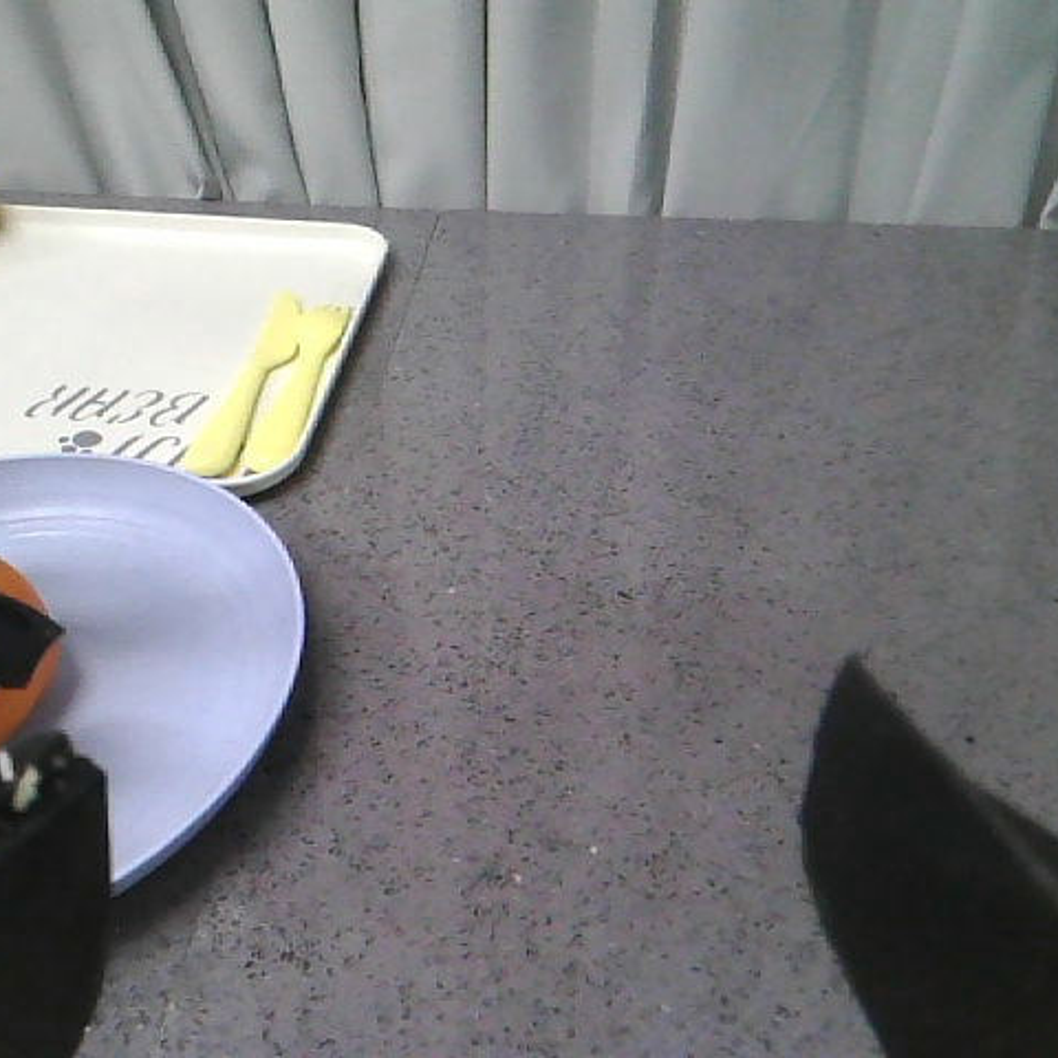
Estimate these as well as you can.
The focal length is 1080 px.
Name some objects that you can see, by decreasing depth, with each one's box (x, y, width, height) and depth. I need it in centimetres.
1. yellow plastic utensil: [240, 306, 113, 168]; 49.4 cm
2. yellow plastic utensil: [181, 291, 121, 185]; 48.9 cm

